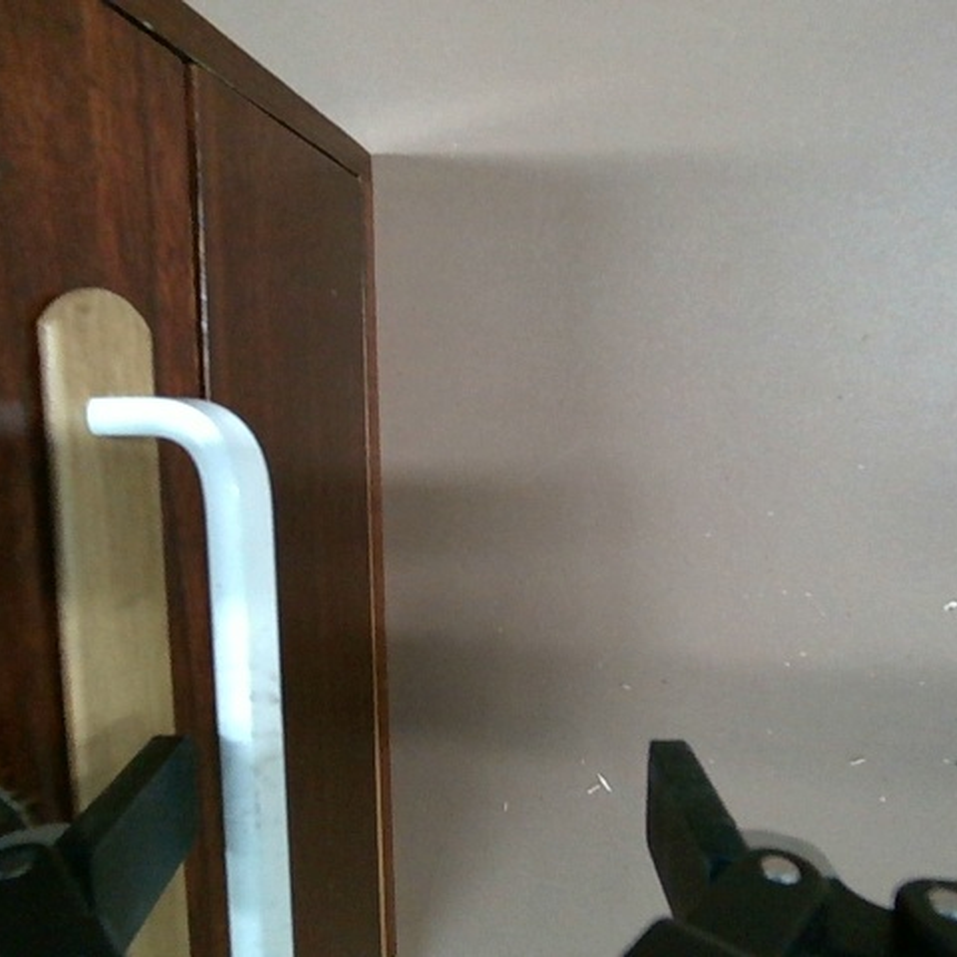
sideways move needed to align with the closed drawer seen at (2, 399)? -> I'd say 0.070 m left.
Teleop question: on the wrist feed, do I drive up or down to aim at the closed drawer seen at (2, 399)? -> Move up in the image.
